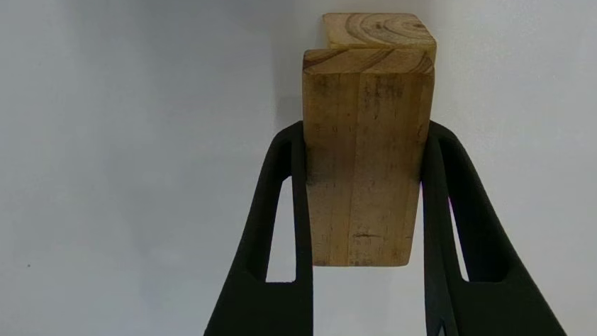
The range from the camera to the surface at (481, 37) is 18.9 centimetres.
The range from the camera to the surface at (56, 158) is 22.1 centimetres.
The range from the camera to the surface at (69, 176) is 22.6 centimetres.
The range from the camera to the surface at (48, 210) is 23.5 centimetres.
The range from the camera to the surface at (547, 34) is 18.9 centimetres.
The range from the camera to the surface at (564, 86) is 20.1 centimetres.
